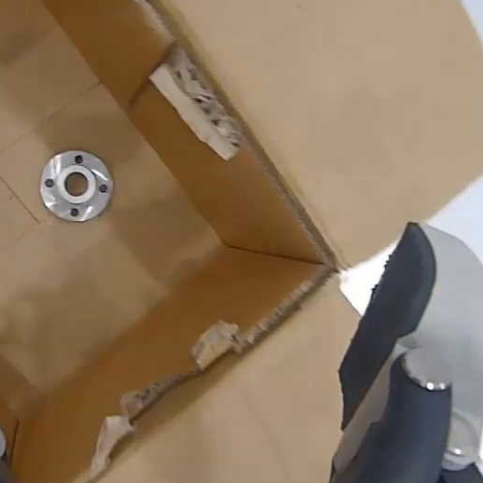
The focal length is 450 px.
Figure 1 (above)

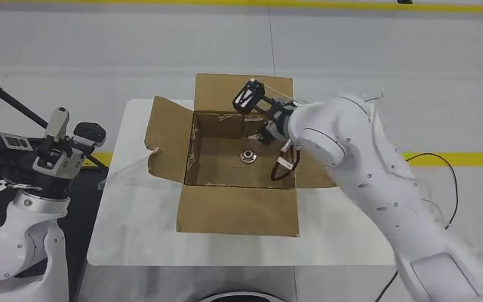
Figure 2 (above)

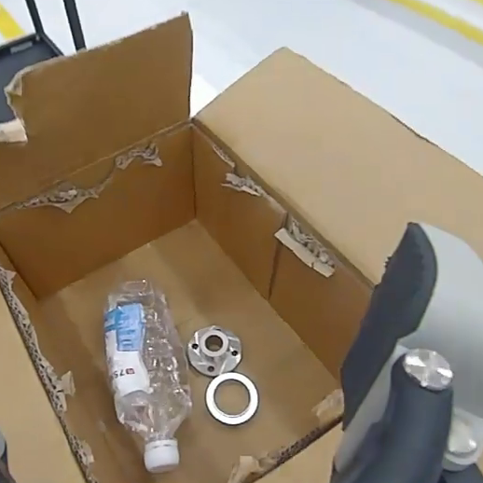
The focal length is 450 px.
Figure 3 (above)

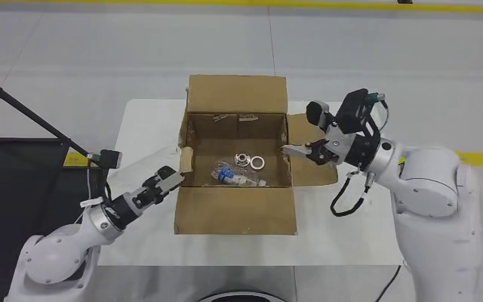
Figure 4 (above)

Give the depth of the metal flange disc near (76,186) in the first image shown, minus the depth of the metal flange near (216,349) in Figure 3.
-10.6 cm
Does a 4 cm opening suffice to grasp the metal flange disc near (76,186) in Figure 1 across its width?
nope
